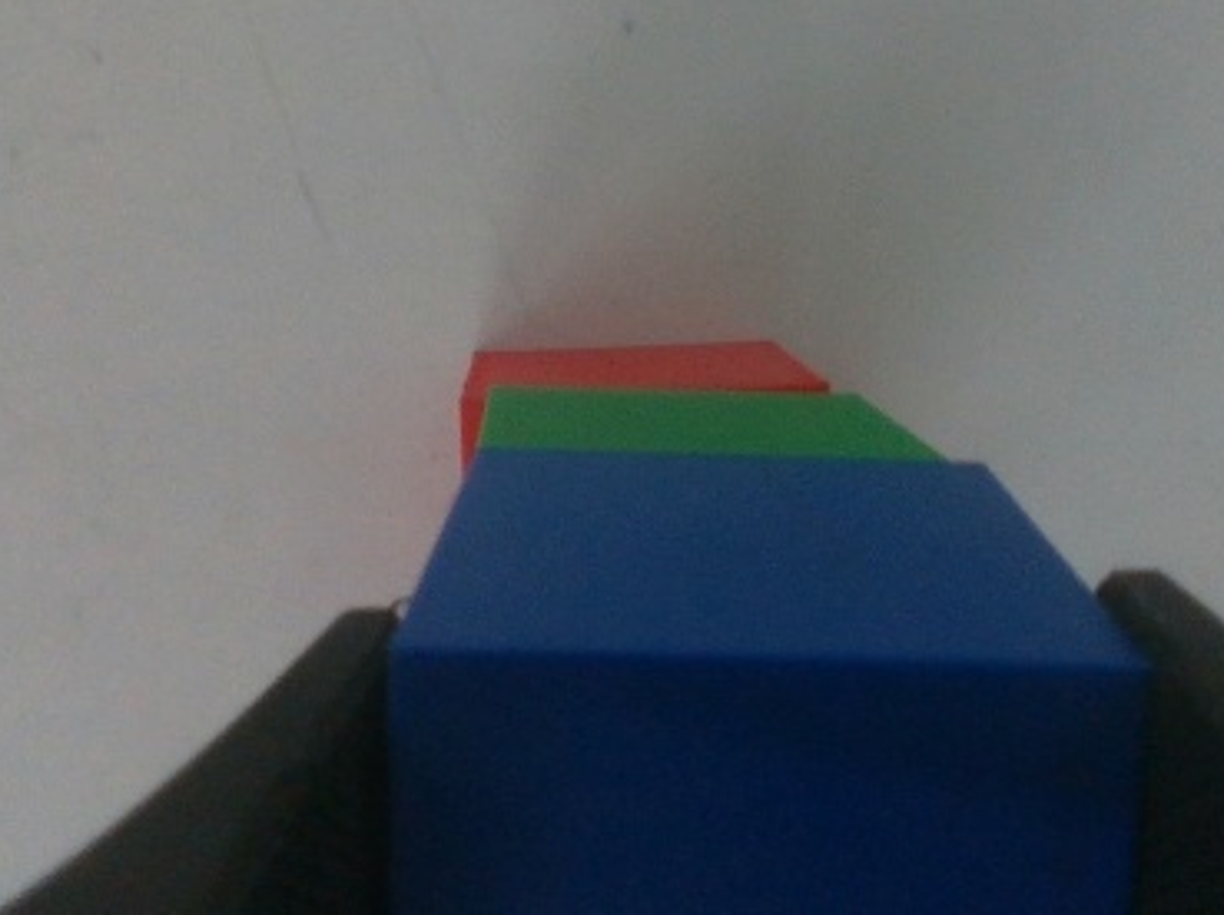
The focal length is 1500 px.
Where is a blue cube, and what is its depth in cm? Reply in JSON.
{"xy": [767, 681], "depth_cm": 10.4}
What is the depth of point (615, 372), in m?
0.232
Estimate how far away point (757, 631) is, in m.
0.109
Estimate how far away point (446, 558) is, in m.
0.123
